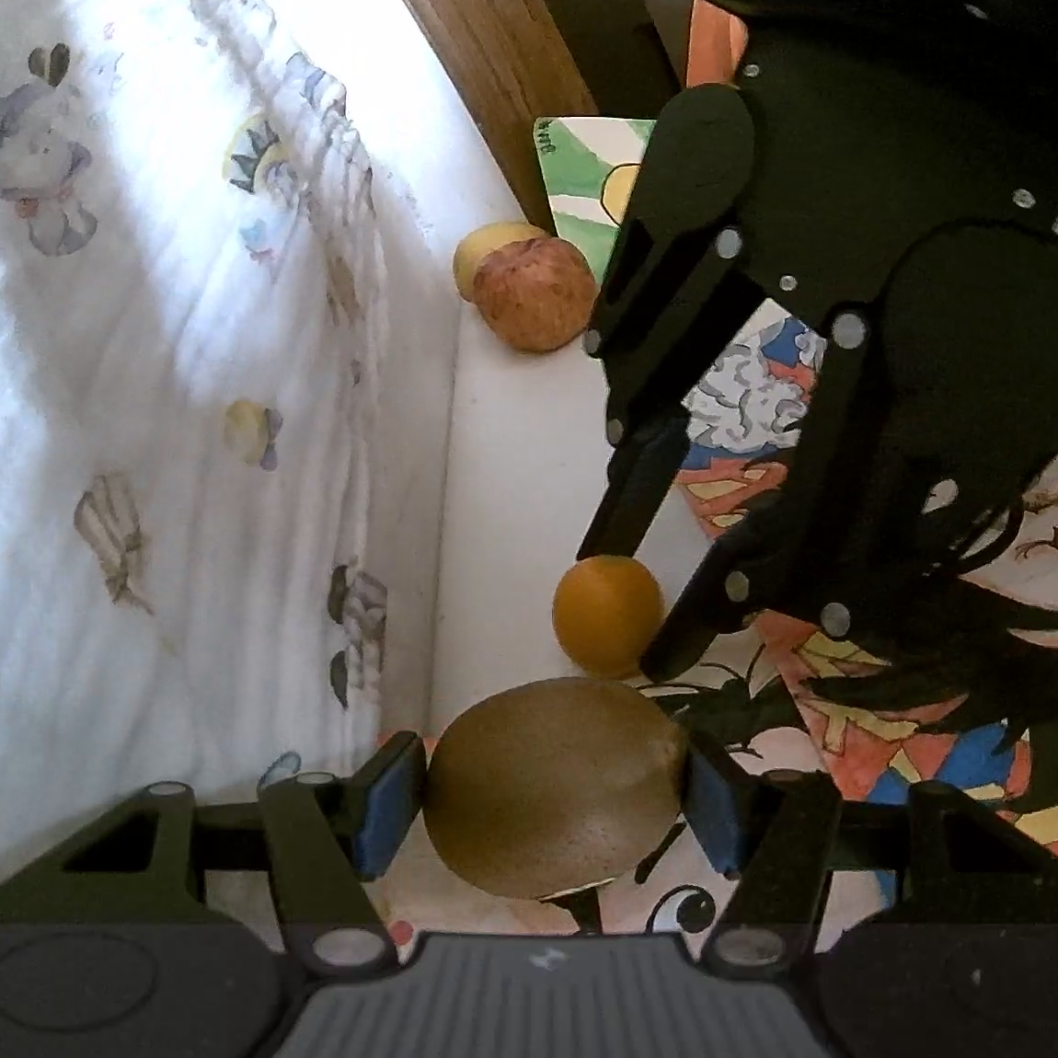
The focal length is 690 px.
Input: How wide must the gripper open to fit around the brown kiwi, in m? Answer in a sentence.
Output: I'd put it at 0.051 m.
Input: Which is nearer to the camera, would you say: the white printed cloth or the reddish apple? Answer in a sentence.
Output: The white printed cloth sits closer.
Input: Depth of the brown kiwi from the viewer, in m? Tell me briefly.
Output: Close to 0.124 m.
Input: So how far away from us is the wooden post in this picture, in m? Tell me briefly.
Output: Depth: 0.326 m.
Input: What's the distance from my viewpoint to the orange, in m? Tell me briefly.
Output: 0.201 m, roughly.
